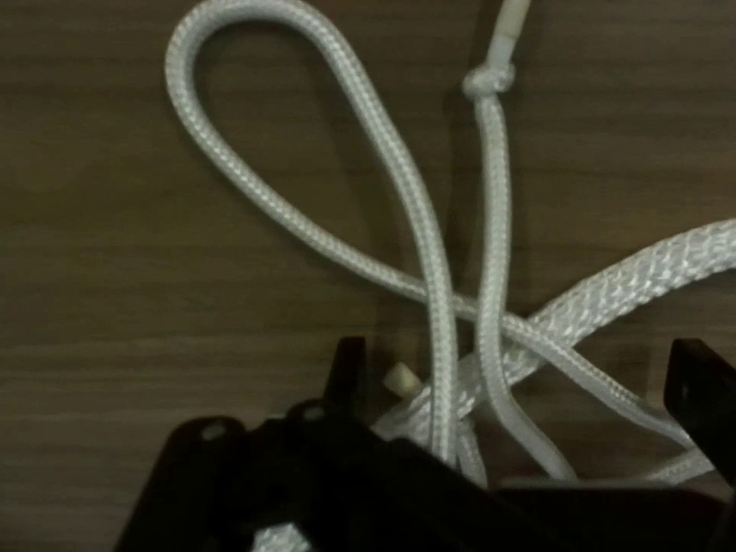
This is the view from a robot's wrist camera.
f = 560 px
Please tell me the depth of point column 429, row 264 as seen from the camera. (Unit: cm) Leave out the unit. Answer: 14.2
Estimate the camera's range to point column 468, row 38. (Unit: cm) Leave out the unit. Answer: 14.1
Give me the direct distance from point column 324, row 411 to point column 489, row 502. (Unit: cm) Leave out the unit. Answer: 4.4
What's the spatial distance between point column 478, row 249 and point column 657, row 442? (Unit: cm) Leave out the unit. Answer: 8.9
With point column 489, row 502 as zero, what's the depth of point column 280, row 55? (Unit: cm) Leave out the unit. Answer: 6.2
